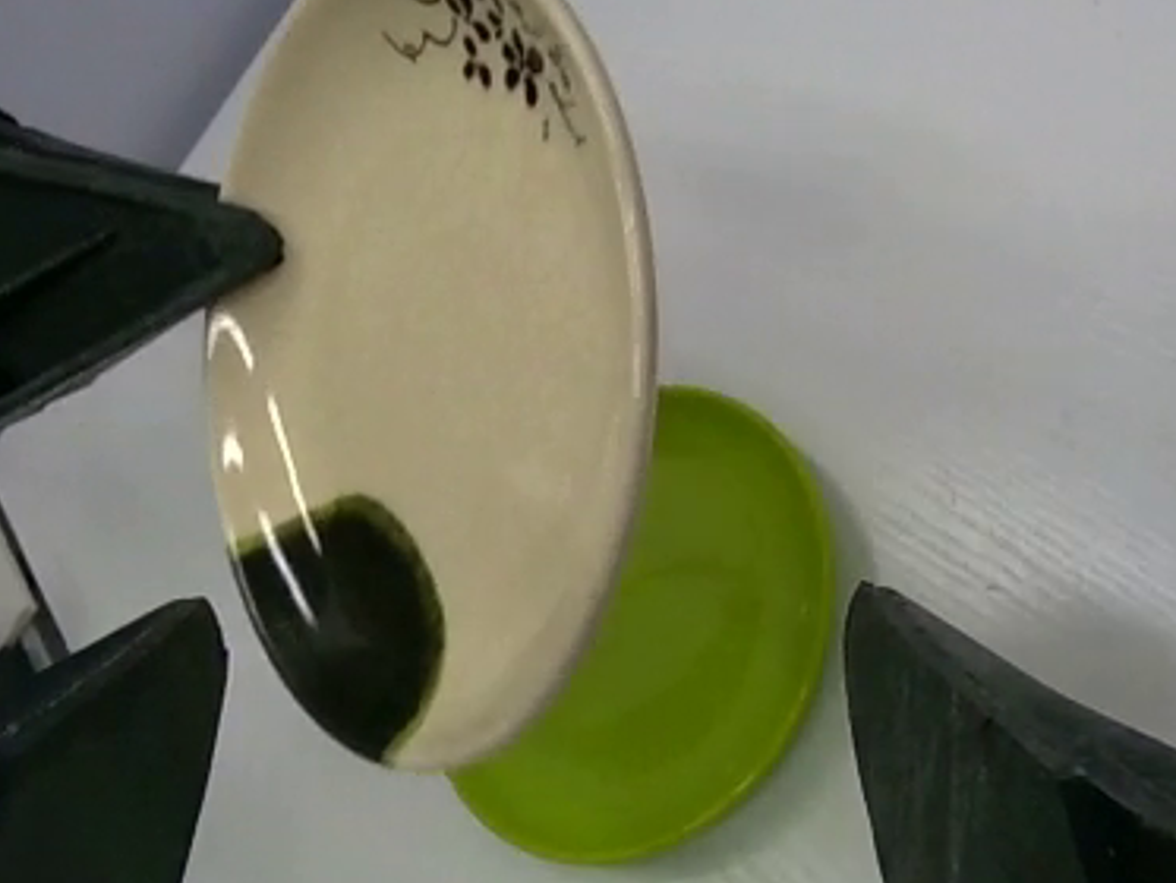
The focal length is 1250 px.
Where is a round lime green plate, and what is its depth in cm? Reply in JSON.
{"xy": [679, 707], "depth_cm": 36.3}
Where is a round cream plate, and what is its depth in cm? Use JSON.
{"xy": [433, 386], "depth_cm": 22.6}
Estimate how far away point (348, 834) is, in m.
0.434
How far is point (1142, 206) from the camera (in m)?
0.337
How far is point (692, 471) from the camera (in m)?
0.393
